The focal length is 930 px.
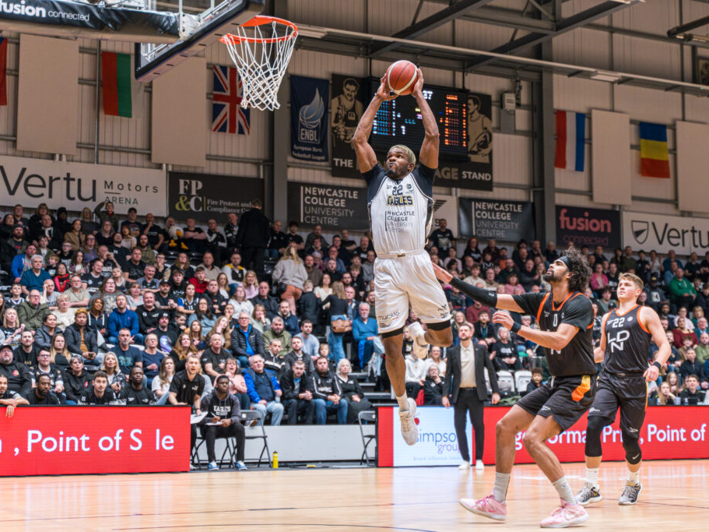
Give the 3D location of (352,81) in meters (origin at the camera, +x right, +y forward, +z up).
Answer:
(-0.07, 25.97, 5.16)

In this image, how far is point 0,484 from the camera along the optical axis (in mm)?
11639

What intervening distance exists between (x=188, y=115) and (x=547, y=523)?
18573 millimetres

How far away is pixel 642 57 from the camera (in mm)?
29957

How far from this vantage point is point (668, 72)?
30272 mm

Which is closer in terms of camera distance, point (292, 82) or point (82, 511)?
point (82, 511)

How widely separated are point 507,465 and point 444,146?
1795 centimetres

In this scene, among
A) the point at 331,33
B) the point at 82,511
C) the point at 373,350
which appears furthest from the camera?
the point at 331,33

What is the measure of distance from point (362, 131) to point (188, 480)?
6.02m

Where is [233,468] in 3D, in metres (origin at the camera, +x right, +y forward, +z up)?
(-1.92, 14.79, -3.23)

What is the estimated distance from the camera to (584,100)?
29.4 m

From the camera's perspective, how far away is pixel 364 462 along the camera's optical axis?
16563mm

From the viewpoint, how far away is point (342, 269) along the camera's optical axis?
22.5 m

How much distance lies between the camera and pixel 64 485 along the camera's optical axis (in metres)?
11.4

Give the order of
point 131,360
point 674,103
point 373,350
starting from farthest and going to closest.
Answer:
point 674,103 > point 373,350 > point 131,360

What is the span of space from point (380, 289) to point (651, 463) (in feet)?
33.5

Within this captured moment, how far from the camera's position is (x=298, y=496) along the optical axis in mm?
10085

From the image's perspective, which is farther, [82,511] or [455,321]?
[455,321]

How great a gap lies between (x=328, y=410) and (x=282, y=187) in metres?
9.53

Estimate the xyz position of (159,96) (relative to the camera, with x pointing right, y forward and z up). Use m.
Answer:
(-4.99, 23.79, 4.33)

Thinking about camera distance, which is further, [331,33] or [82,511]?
[331,33]

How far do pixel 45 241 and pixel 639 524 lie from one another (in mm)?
14535

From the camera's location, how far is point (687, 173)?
99.7 ft
